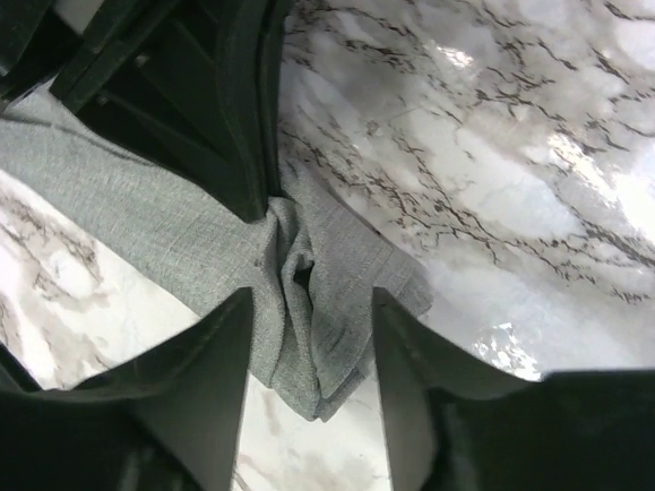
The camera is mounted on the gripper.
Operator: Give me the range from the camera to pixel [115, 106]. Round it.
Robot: 15 centimetres
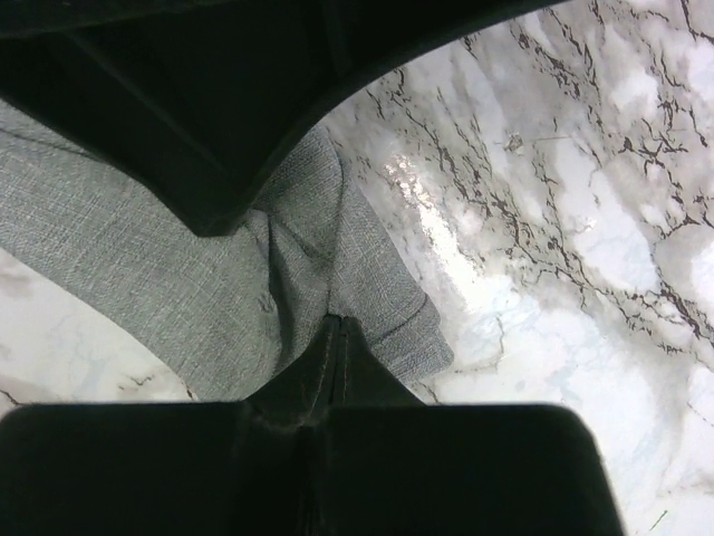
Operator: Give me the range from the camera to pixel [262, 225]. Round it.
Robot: 15 centimetres
